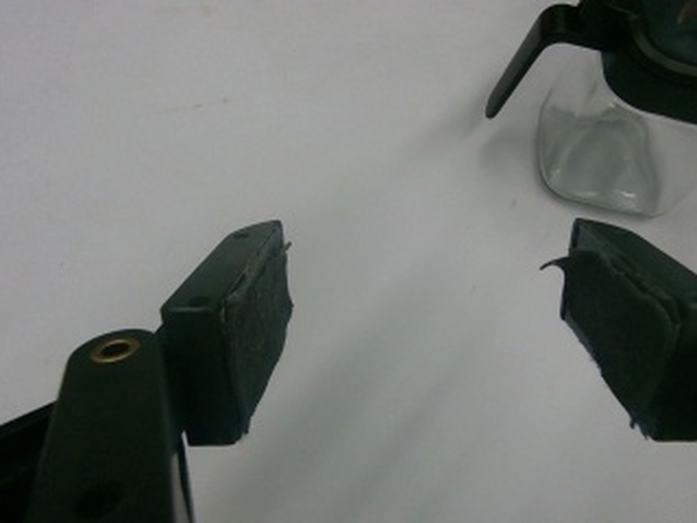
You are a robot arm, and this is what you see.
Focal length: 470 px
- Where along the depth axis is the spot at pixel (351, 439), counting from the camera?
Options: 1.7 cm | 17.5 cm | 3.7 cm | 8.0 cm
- 17.5 cm
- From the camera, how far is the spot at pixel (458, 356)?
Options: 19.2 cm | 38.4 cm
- 19.2 cm
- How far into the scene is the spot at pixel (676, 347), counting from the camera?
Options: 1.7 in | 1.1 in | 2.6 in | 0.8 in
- 2.6 in
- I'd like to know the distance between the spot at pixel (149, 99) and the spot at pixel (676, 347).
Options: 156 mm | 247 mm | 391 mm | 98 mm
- 247 mm
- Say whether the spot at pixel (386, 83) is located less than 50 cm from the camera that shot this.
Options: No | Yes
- Yes
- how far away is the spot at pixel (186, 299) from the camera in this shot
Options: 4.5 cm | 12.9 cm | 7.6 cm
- 7.6 cm
